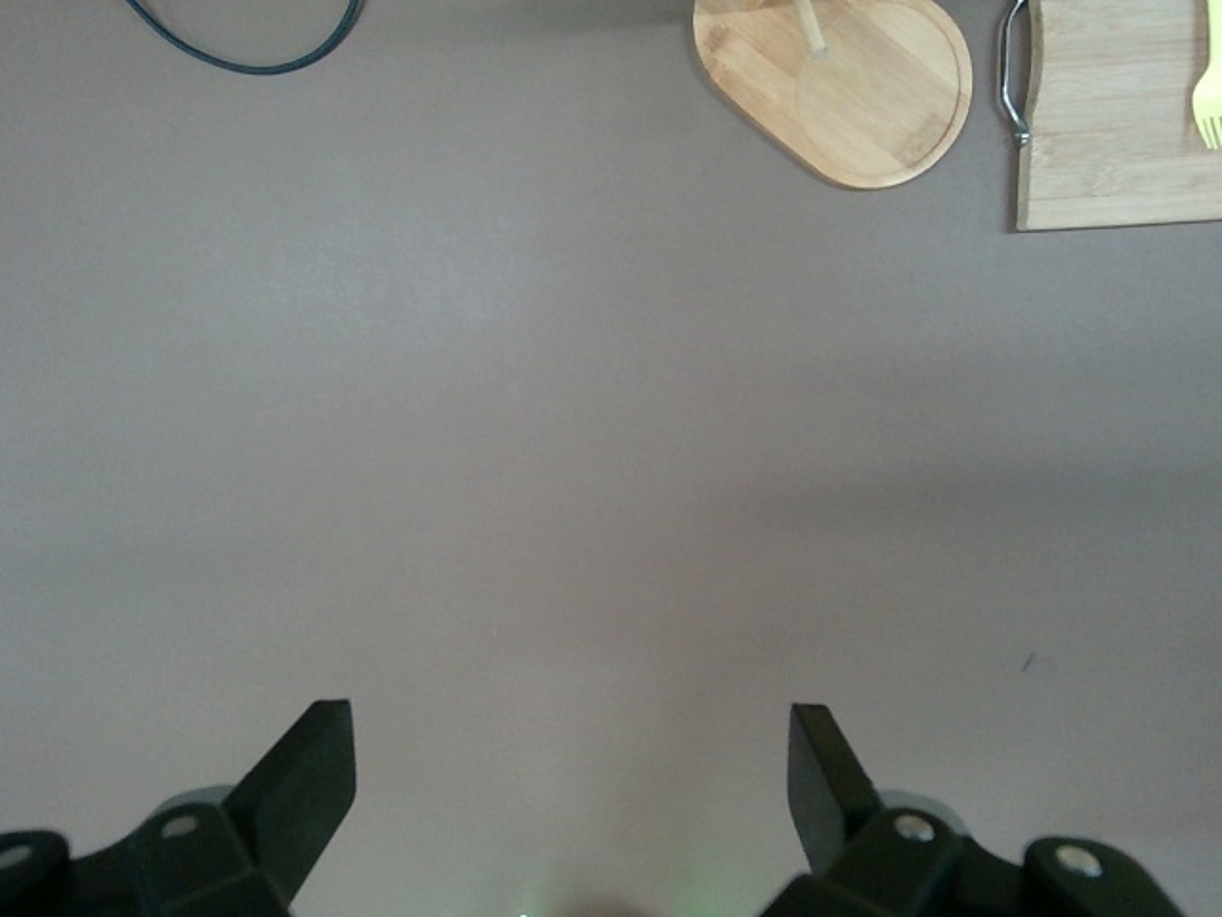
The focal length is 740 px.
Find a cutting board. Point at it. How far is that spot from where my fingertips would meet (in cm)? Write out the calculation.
Where the fingertips would meet: pixel (570, 746), depth ~ 16.4 cm
Cutting board: pixel (871, 109), depth ~ 54.4 cm
Ahead = object depth - fingertip depth = 54.4 - 16.4 = 38.0 cm
Right of the fingertips ~ 19.9 cm
Down from the fingertips ~ -32.6 cm
Straight-line distance = sqrt(ahead**2 + right**2 + down**2) = sqrt(38.0**2 + 19.9**2 + (-32.6)**2) = 53.9 cm
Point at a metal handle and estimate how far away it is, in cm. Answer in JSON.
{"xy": [1020, 128], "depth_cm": 54.1}
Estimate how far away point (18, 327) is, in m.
0.61
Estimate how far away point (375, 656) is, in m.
0.66
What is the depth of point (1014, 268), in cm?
57.1
